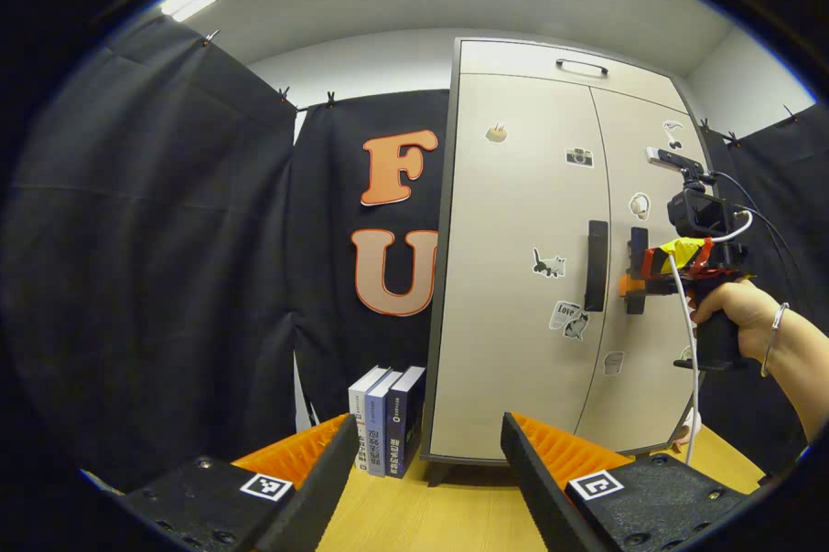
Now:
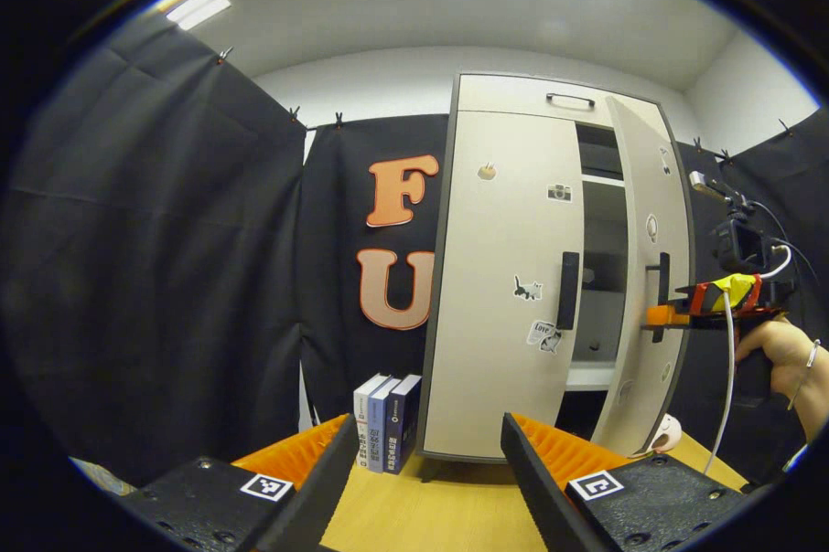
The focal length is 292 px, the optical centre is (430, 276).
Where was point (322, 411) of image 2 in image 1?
[320, 409]
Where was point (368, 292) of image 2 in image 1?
[364, 276]
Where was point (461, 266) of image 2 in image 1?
[470, 240]
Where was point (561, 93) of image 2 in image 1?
[571, 59]
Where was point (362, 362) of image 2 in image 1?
[361, 353]
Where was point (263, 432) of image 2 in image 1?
[258, 434]
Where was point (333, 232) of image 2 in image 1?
[325, 213]
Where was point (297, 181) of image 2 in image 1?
[287, 161]
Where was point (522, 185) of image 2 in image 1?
[536, 149]
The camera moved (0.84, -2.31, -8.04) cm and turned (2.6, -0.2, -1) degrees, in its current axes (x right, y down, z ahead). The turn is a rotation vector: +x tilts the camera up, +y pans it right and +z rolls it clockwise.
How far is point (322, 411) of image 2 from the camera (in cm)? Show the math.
Match in image 1: (320, 409)
Lens distortion: too large to triangulate
Depth ≈ 112.3 cm
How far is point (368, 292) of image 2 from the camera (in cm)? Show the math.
Match in image 1: (364, 276)
Lens distortion: small
With the camera's turn undone = (364, 276) rotated by (-2.6, 0.2, 1) degrees = (365, 288)
Disparity in y = 288 - 292 = -4 px, too small to triangulate
Depth ≈ 107.8 cm
